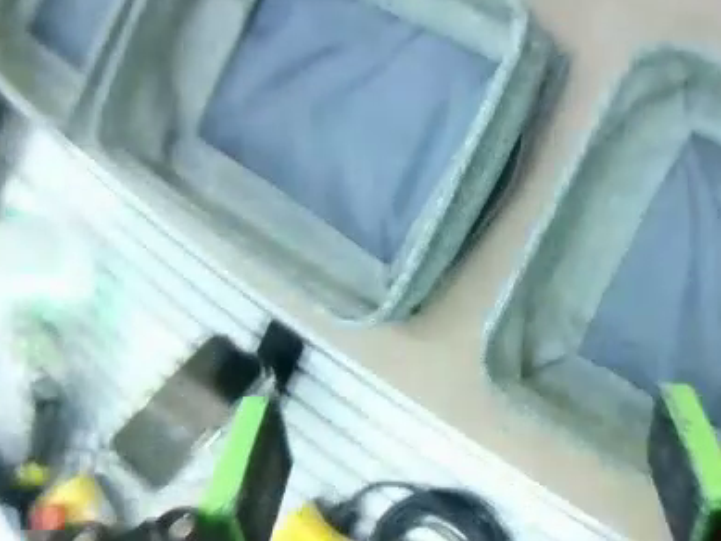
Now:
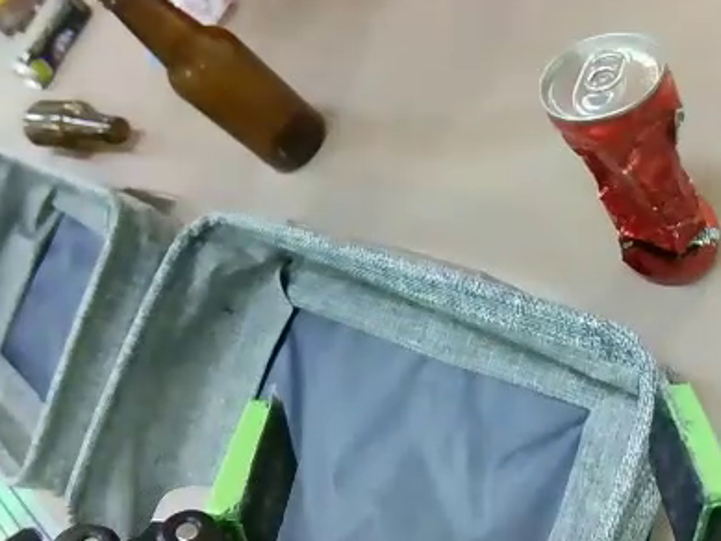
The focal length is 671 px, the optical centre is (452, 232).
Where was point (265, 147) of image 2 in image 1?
out of view
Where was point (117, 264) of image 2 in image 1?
[512, 69]
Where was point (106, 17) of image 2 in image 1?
out of view
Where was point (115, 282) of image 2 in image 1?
[507, 89]
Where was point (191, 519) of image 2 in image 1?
on the gripper
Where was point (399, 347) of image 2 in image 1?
out of view
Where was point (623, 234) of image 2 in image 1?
out of view
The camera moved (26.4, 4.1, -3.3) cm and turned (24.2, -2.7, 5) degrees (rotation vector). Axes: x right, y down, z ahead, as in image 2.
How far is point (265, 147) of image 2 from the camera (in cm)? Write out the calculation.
Same point in image 1: out of view, so can't triangulate
Depth by eye: about 45.1 cm
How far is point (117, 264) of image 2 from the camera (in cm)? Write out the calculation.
Same point in image 1: (512, 69)
Lens distortion: too large to triangulate
Depth by eye: about 39.5 cm
